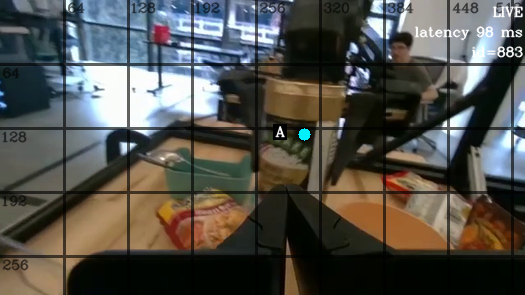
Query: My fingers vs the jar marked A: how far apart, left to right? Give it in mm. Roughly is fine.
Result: 17 mm to the right.
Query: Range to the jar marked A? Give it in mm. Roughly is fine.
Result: The depth is 183 mm.
